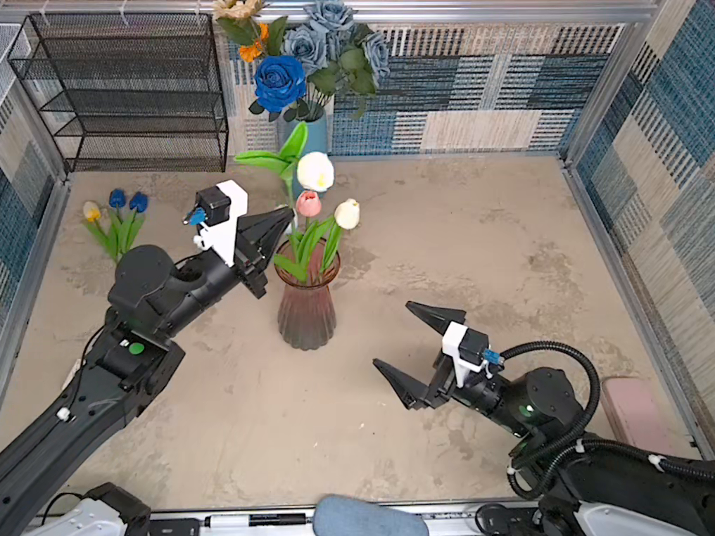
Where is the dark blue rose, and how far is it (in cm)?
(281, 81), 71.7 cm
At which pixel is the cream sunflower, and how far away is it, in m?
(236, 11), 0.865 m
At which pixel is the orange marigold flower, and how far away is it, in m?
(249, 53), 0.959 m
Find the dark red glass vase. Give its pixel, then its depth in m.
(307, 312), 0.961 m
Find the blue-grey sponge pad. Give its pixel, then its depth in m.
(378, 530), 0.734 m
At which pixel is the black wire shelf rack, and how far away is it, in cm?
(122, 93), 113.1 cm
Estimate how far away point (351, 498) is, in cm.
78.2
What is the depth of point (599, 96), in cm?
113.4
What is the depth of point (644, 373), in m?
0.918
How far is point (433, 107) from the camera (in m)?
1.196
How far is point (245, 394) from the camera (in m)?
0.895
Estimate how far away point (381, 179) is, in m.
1.207
